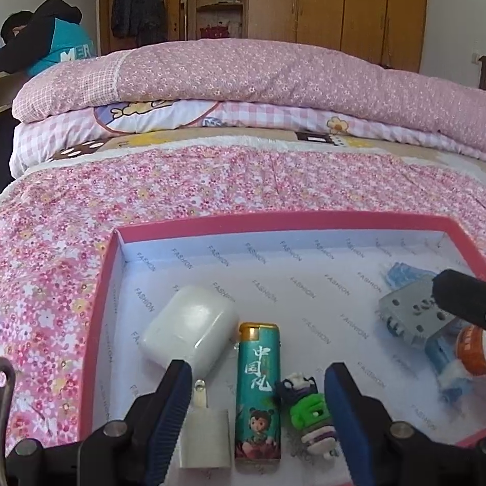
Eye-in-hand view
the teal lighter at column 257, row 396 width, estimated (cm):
2
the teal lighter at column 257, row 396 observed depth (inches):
6
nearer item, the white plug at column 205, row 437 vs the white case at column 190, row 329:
white plug
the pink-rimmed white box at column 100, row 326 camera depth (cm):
16
